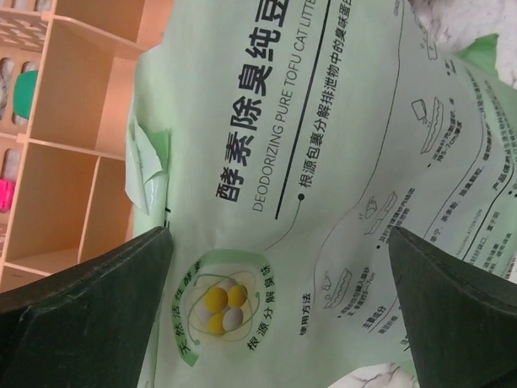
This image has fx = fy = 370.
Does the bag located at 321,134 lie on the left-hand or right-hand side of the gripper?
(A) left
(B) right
(B) right
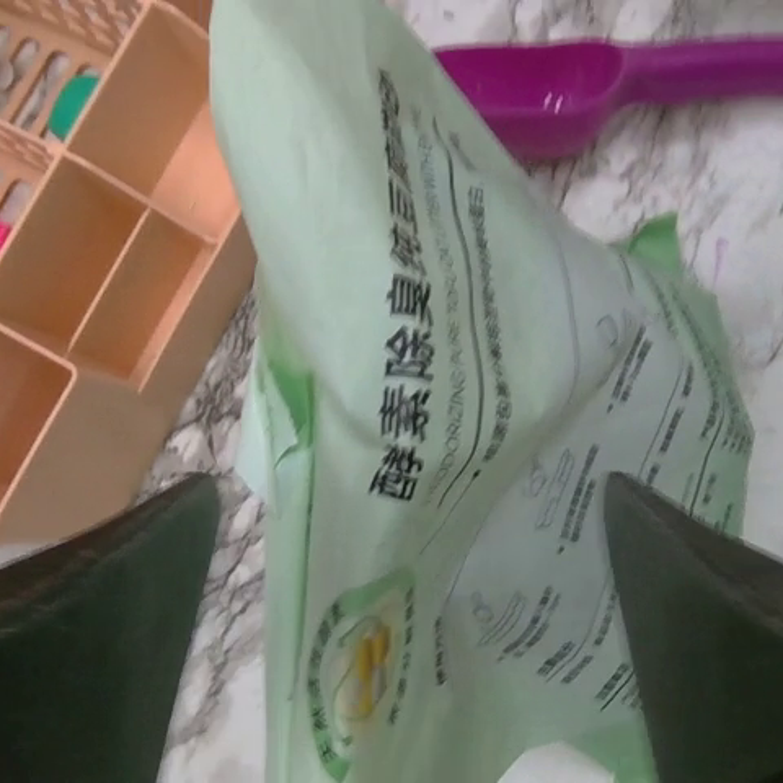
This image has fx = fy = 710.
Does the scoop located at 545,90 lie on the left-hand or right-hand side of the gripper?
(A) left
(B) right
(B) right
